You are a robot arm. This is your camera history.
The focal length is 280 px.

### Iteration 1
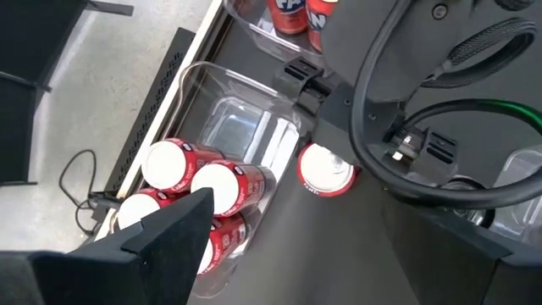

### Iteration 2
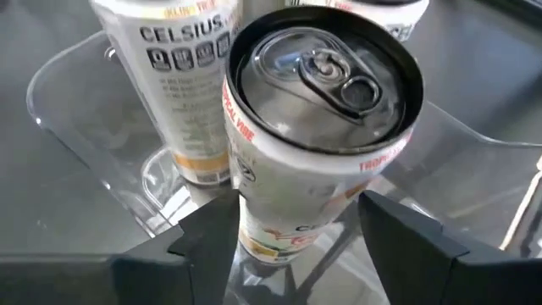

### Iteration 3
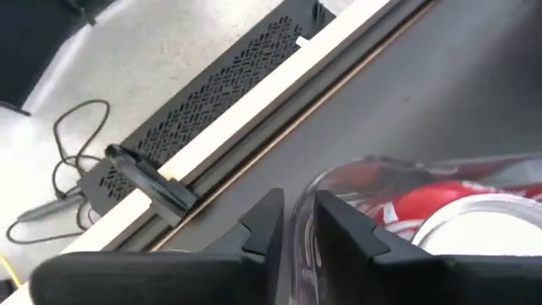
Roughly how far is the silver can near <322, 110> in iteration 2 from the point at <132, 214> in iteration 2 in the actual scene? 7.5 in
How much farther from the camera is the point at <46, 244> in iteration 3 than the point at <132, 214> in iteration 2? 34.3 in
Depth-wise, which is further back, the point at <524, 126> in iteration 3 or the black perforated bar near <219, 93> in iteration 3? the black perforated bar near <219, 93> in iteration 3
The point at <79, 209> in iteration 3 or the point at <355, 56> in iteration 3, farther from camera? the point at <79, 209> in iteration 3
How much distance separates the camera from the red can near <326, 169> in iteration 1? 11.4 in
